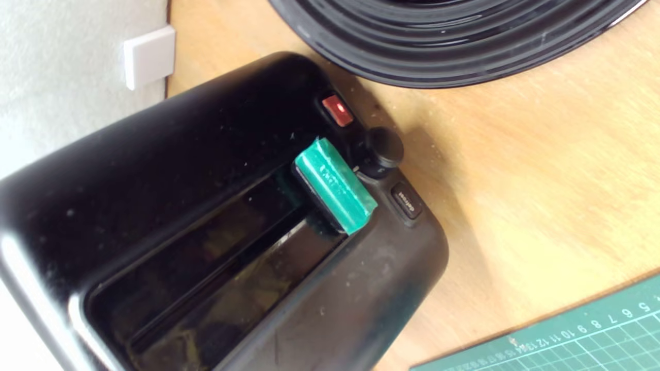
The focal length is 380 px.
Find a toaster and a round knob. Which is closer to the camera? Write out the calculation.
Toaster: pixel (155, 170), depth ≈ 20.5 cm
Round knob: pixel (382, 149), depth ≈ 27.5 cm
Depths: 20.5 < 27.5
Answer: toaster
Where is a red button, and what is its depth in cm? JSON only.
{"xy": [337, 110], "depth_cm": 29.0}
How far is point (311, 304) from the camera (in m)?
0.22
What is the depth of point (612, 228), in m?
0.25
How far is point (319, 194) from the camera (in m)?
0.24
